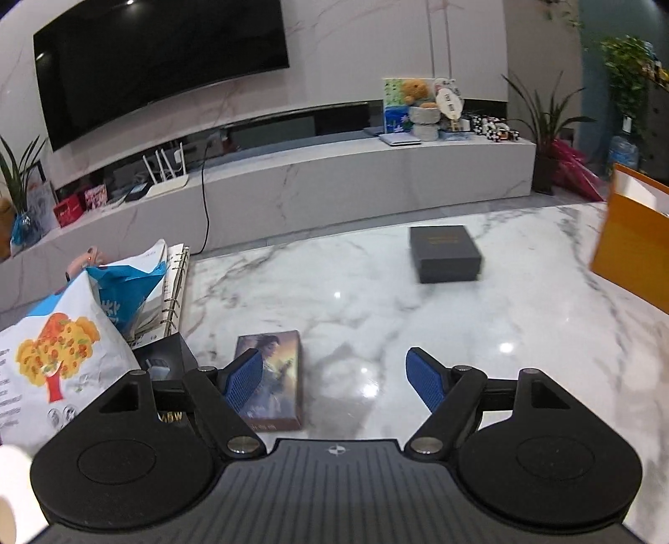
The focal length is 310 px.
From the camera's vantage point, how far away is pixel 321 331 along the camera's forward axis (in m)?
0.30

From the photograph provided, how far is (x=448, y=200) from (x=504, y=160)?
0.37 metres

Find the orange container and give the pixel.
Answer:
(627,247)

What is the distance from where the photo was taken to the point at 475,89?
1.29m

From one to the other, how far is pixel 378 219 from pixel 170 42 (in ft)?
3.94

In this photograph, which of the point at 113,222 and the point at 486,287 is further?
the point at 113,222

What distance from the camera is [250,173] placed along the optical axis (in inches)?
44.49

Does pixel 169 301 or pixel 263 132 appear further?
pixel 263 132

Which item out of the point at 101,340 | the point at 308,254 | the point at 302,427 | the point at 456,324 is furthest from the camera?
the point at 308,254

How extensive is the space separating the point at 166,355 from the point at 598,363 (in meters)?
0.39

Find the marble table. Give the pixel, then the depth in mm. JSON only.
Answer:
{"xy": [376, 318], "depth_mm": 302}

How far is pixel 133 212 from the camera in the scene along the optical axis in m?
1.09

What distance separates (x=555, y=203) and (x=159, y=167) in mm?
1995

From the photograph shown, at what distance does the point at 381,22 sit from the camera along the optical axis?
1.04 meters

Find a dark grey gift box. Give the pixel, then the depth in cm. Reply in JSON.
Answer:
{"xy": [445, 253], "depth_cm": 31.8}

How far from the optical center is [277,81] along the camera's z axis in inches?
45.08

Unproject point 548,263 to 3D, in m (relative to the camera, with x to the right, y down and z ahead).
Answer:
(0.276, -0.022, 0.338)

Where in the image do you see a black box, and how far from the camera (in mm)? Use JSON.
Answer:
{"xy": [165, 360], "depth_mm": 221}

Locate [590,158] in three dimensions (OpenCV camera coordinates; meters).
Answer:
(1.946, -0.934, 1.653)

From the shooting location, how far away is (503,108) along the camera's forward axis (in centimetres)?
137.6

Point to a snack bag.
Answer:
(54, 347)

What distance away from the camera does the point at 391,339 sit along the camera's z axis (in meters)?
0.28

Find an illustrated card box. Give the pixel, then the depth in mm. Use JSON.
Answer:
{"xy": [276, 368], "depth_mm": 234}
